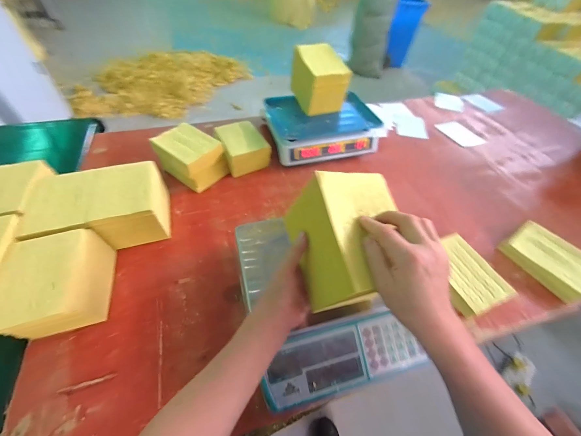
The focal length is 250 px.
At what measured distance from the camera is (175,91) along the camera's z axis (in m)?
2.478

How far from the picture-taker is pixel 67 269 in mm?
428

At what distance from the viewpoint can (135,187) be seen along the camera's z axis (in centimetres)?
55.5

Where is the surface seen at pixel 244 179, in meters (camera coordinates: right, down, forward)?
(-0.137, -0.114, 0.750)

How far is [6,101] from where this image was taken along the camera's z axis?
63.16 inches

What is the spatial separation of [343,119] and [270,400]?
744 mm

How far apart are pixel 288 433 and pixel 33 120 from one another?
244.7 centimetres

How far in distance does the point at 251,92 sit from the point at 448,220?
8.208 ft

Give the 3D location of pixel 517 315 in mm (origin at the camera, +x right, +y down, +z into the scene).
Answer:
(468, 202, 518)

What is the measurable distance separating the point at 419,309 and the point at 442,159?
27.54 inches

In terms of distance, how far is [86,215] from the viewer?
0.496m

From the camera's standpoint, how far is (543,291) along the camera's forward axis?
55.8 centimetres

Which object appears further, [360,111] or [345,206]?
[360,111]

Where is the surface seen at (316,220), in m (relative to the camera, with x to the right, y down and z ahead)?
(0.037, 0.003, 0.356)

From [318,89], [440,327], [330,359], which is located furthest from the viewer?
[318,89]

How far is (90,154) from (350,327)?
879mm

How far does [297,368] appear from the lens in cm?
39.7

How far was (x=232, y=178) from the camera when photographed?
74.7cm

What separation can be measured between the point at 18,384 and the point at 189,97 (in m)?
2.640

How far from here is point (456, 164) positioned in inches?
32.05

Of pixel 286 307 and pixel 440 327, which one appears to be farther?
pixel 286 307

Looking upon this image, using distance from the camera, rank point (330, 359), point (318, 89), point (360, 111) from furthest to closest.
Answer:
point (360, 111), point (318, 89), point (330, 359)

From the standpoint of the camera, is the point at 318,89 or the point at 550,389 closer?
the point at 318,89
